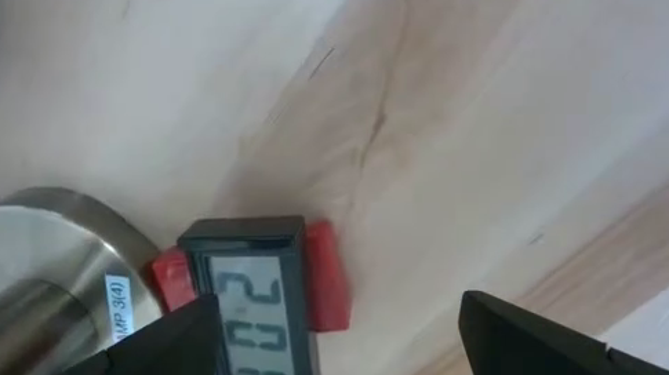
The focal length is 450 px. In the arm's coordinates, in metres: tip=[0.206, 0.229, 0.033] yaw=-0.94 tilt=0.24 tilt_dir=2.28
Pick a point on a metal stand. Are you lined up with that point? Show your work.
Metal stand: pixel (25, 264)
Where the gripper would land: (369, 239)
Error right in the picture ≈ -0.126 m
Error up in the picture ≈ -0.012 m
Picture right, in the arm's axes = (cos(yaw), sin(yaw)) = (cos(-0.94), sin(-0.94)) = (0.590, -0.808)
Picture up, in the arm's axes = (-sin(yaw), cos(yaw)) = (0.808, 0.590)
Move = error right × picture right + error up × picture up = -0.126 × (0.590, -0.808) + (-0.012) × (0.808, 0.590) = (-0.084, 0.095) m
Target = tip + move = (0.206, 0.229) + (-0.084, 0.095) = (0.122, 0.324) m
Distance to move = √((-0.084)² + 0.095²) = 0.127 m
Lined up (within 0.02 m)? 0.127 ≥ 0.02, so no
